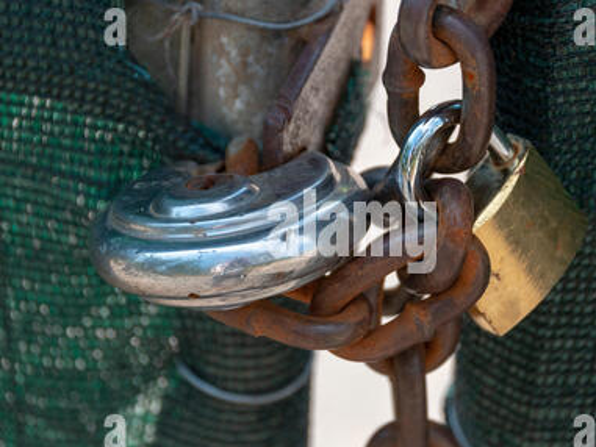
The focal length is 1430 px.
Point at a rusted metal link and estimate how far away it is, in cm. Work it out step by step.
Location: (302, 324)
Endpoints: (208, 314), (373, 325)
Span in pixels = sqrt((373 - 208)^2 + (325 - 314)^2) = 165 px
Real span: about 4.1 cm
Distance = focal length * real span / span in pixels = 1430 * 4.1 / 165 = 35.5 cm
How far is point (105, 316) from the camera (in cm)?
44.0
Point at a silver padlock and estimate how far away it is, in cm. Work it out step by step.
Location: (222, 233)
Endpoints: (91, 255), (366, 199)
Span in pixels = sqrt((366 - 91)^2 + (255 - 199)^2) = 281 px
Real span: about 6.7 cm
Distance = focal length * real span / span in pixels = 1430 * 6.7 / 281 = 34.1 cm
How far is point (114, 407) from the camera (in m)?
0.456
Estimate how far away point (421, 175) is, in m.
0.348
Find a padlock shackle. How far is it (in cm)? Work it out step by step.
Location: (434, 146)
Endpoints: (390, 172), (498, 127)
Span in pixels = sqrt((498 - 390)^2 + (172 - 127)^2) = 117 px
Real span: about 2.8 cm
Distance = focal length * real span / span in pixels = 1430 * 2.8 / 117 = 34.2 cm
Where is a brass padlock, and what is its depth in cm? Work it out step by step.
Location: (521, 230)
Endpoints: (515, 325), (523, 139)
Span in pixels = sqrt((523 - 515)^2 + (325 - 139)^2) = 186 px
Real span: about 4.9 cm
Distance = focal length * real span / span in pixels = 1430 * 4.9 / 186 = 37.7 cm
